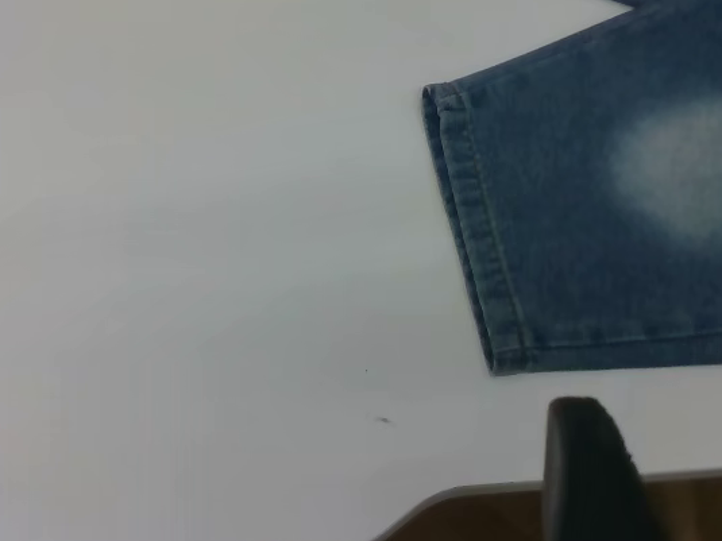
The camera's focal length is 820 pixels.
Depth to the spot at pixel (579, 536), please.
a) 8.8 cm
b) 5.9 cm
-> a
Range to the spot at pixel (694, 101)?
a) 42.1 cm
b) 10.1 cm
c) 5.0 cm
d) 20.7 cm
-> a
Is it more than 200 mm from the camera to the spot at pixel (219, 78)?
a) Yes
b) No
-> a
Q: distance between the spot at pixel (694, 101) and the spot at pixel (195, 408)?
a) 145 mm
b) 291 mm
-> b
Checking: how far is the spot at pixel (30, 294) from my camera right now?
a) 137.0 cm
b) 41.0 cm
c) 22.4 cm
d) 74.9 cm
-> b
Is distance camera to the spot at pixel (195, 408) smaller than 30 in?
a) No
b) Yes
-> b
